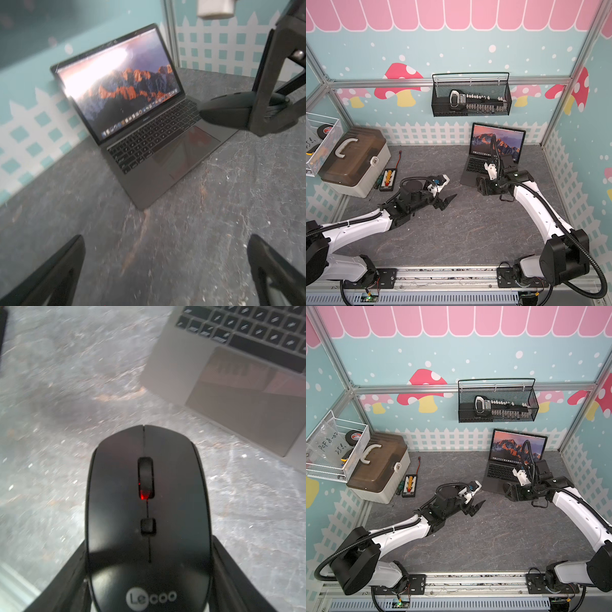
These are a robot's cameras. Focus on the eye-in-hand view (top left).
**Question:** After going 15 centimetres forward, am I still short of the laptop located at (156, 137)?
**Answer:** yes

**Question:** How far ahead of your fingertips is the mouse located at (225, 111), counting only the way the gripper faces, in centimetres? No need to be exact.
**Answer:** 11 centimetres in the pointing direction.

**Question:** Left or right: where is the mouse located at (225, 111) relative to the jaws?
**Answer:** The answer is right.

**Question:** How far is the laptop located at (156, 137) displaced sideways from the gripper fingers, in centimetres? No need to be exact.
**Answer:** I'd say 2 centimetres to the left.

